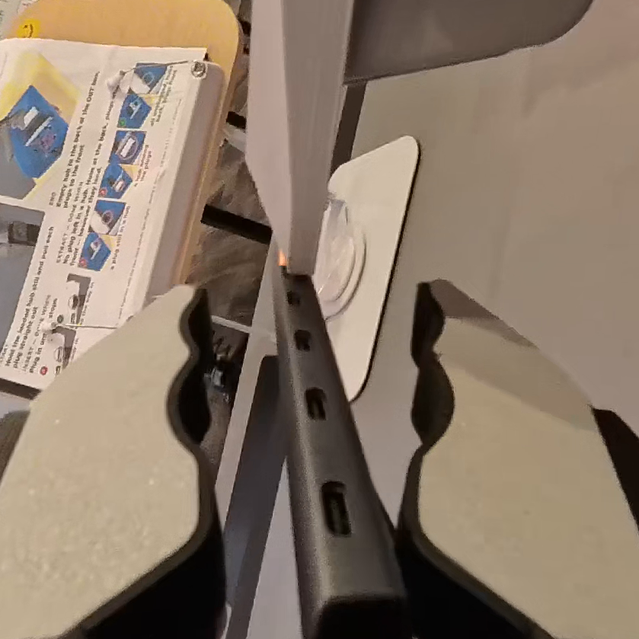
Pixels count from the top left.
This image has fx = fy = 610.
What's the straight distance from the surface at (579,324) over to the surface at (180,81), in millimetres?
Somewhere around 337 mm.

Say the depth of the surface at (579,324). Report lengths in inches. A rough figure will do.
Somewhere near 12 in.

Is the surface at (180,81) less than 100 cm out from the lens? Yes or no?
Yes

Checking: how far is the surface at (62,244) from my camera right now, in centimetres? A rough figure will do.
It's roughly 48 cm from the lens.

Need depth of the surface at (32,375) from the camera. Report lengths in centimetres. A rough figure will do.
It's roughly 46 cm from the lens.

